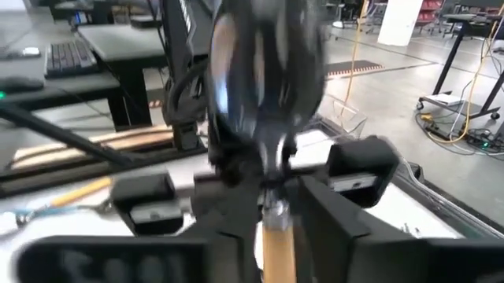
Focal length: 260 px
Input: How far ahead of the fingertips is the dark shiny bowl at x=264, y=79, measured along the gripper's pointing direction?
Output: Roughly 0.9 centimeters.
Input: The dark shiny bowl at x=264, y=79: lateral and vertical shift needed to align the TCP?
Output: The offset is 0.7 centimeters to the left and 4.4 centimeters up.
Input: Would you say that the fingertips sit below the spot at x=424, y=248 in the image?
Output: No.
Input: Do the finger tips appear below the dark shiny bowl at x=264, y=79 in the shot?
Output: Yes.
